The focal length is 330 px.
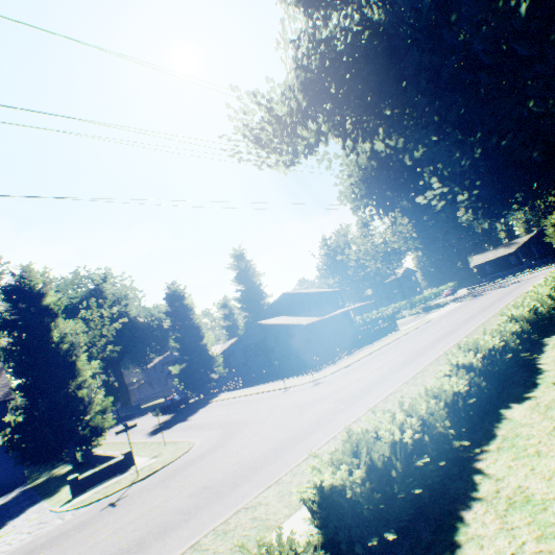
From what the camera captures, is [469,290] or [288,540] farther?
[469,290]

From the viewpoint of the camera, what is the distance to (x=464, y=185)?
11313mm

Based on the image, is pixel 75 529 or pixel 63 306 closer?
pixel 75 529

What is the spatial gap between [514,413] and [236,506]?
26.0 ft

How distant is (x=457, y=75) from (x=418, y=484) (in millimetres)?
8869

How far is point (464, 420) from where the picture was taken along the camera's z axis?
917 centimetres

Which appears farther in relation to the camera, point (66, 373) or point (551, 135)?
point (66, 373)

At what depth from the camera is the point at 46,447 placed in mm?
24932

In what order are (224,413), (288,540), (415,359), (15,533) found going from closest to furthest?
(288,540) → (15,533) → (415,359) → (224,413)

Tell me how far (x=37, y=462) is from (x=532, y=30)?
108 feet

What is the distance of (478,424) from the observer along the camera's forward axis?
28.5ft

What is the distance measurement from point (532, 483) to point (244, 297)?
66731 millimetres

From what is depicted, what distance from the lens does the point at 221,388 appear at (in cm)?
4082

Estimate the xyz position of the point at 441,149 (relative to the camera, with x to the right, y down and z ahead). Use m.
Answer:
(4.35, -3.36, 8.58)

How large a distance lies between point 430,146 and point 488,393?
24.7 ft

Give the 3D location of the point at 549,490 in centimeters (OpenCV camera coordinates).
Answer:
(460, 361, 542)

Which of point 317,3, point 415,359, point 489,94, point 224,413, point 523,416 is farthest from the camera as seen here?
point 224,413

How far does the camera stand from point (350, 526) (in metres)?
5.66

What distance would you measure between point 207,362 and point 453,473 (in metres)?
40.1

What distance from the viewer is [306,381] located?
25.8 m

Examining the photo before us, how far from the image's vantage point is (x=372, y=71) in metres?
8.73

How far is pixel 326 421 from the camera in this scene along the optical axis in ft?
45.6

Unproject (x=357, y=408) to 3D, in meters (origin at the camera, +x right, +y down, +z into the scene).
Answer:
(3.46, 5.63, 14.19)
